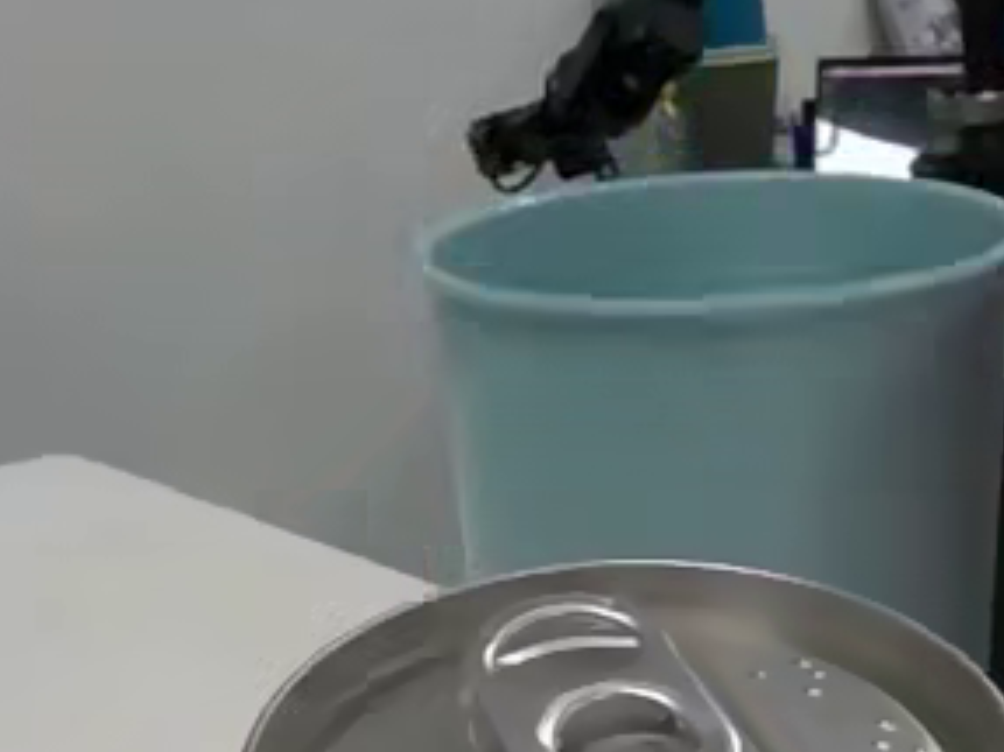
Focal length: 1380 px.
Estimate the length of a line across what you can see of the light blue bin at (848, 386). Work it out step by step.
Real span ≈ 14.0 cm
Edges: (448, 377), (1003, 424)
Span in pixels = √((1003 − 448)² + (424 − 377)²) = 557 px
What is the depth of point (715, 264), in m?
0.45
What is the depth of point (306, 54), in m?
1.60
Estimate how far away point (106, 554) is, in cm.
73.9
